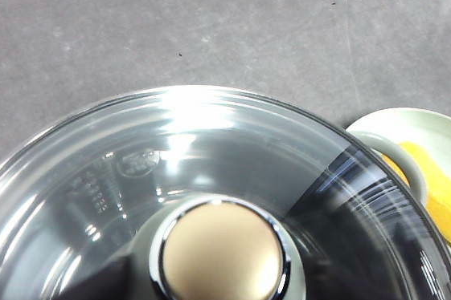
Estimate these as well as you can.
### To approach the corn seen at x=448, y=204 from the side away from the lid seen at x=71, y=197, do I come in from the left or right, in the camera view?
Right

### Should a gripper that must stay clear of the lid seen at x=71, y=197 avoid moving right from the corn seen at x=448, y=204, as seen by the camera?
No

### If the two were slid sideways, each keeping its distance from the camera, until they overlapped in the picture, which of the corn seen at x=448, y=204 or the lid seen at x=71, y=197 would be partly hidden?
The corn

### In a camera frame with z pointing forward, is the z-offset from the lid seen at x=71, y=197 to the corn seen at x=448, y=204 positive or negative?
Positive

